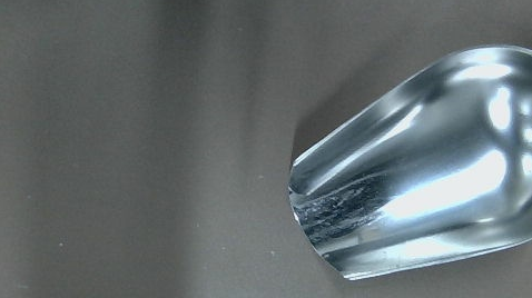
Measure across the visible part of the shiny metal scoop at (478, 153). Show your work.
Physical size ≈ 9.7 cm
Endpoints: (454, 54), (502, 249)
Size in the image = √((502 − 454)² + (249 − 54)²) = 201 px
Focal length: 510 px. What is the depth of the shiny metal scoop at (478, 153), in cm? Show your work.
Depth = focal length × physical size ÷ size in the image = 510 × 9.7 ÷ 201 = 24.6 cm
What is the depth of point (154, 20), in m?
0.260
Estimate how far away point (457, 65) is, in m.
0.240
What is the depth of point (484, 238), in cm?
25.5
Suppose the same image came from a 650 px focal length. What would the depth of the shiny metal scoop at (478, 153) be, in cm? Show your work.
Depth = focal length × physical size ÷ size in the image = 650 × 9.7 ÷ 201 = 31.4 cm
